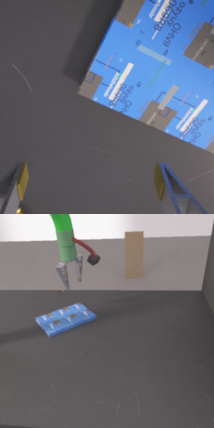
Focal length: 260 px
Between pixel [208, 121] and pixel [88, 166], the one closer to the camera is pixel [208, 121].
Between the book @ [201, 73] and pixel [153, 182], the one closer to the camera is the book @ [201, 73].
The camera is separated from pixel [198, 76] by 199 mm.
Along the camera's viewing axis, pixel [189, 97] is 208 mm out.
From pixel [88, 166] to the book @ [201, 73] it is 137 mm.
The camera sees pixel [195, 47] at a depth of 188 mm.
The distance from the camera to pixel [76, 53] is 203 mm.
